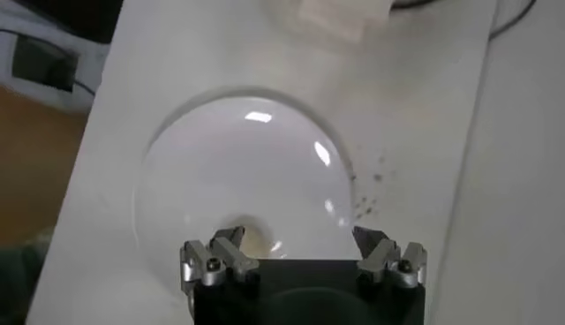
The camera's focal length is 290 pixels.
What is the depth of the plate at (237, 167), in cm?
41.6
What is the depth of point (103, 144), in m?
0.41
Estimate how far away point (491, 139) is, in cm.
46.1
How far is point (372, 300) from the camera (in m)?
0.13
